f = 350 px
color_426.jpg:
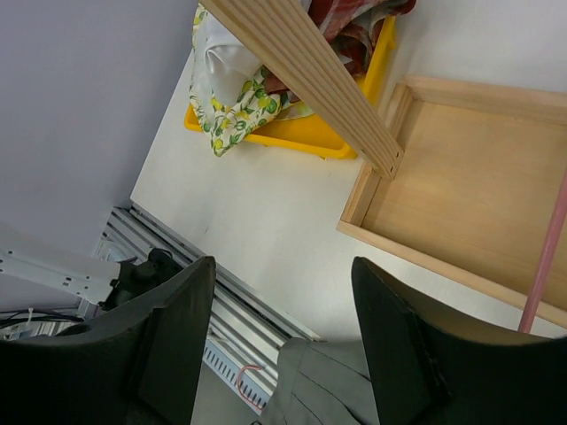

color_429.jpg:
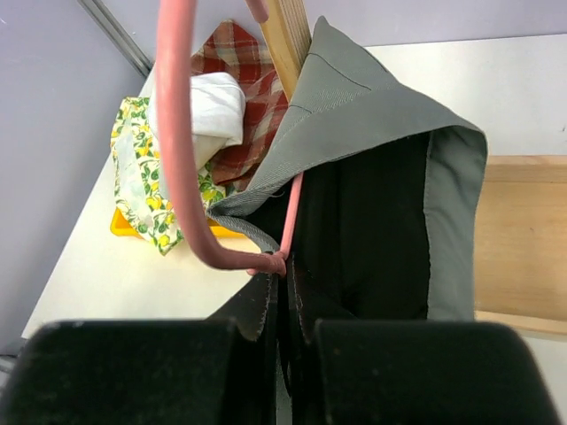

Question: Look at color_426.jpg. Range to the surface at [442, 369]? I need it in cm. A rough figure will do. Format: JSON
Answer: {"result_cm": 6}

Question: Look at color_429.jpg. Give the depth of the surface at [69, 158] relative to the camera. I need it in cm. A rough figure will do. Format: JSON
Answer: {"result_cm": 74}

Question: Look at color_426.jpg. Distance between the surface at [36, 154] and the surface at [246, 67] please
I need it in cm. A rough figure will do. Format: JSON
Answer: {"result_cm": 50}

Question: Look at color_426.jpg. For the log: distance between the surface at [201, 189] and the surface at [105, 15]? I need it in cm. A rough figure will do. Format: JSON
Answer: {"result_cm": 40}

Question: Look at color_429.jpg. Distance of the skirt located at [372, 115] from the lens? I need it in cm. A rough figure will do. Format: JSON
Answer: {"result_cm": 18}

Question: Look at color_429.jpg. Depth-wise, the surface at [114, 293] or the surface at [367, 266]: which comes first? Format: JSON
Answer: {"result": "surface at [367, 266]"}

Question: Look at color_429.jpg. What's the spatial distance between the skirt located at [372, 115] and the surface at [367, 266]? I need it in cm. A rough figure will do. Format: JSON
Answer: {"result_cm": 8}

